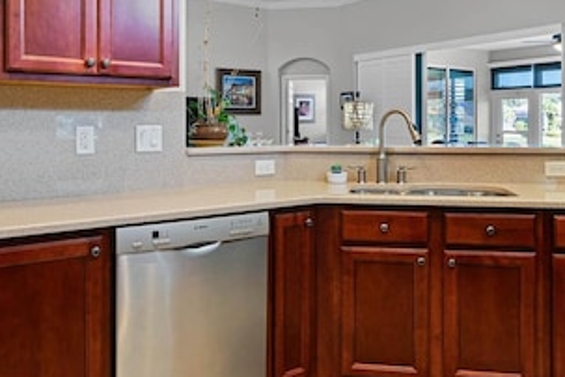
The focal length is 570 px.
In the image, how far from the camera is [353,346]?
254 centimetres

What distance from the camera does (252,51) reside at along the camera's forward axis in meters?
8.04

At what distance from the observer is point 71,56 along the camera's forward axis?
7.10 ft

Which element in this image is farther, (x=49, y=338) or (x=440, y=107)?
(x=440, y=107)

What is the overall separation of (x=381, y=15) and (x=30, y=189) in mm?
6072

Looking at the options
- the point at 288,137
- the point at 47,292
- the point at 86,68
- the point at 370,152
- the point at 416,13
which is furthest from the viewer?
the point at 288,137

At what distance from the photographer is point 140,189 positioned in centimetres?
265

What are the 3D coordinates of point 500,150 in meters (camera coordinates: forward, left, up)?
(2.96, -1.15, 0.21)

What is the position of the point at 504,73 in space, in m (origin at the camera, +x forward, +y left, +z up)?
(9.89, -3.94, 2.05)

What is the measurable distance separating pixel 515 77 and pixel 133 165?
8.75m

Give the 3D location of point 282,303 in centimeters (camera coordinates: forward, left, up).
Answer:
(243, 0, -46)

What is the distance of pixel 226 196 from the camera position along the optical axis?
7.92ft

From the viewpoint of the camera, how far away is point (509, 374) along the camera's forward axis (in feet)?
7.99

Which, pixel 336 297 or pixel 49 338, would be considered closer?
pixel 49 338

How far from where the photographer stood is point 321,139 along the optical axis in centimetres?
847

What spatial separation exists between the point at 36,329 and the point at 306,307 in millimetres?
1093

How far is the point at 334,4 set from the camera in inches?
317

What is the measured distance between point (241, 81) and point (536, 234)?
607cm

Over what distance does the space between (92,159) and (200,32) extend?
5.48 m

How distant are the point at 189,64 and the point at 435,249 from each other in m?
5.99

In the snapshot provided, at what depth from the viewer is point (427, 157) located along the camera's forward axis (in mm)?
3059

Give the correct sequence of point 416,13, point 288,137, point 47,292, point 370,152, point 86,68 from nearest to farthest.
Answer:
1. point 47,292
2. point 86,68
3. point 370,152
4. point 416,13
5. point 288,137

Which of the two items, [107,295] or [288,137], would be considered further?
[288,137]
